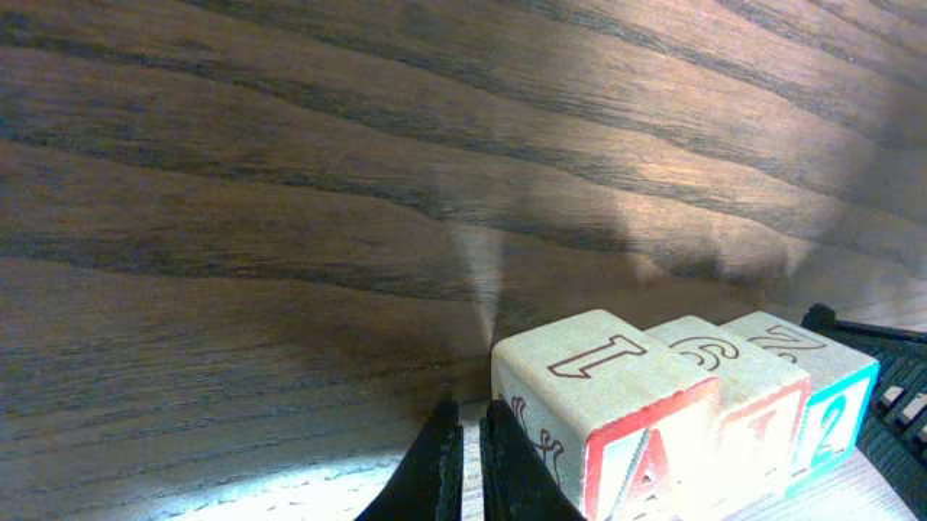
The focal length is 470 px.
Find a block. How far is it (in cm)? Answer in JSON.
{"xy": [613, 403], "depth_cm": 7.6}
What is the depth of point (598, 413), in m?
0.074
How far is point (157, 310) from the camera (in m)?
0.066
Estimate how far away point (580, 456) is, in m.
0.073
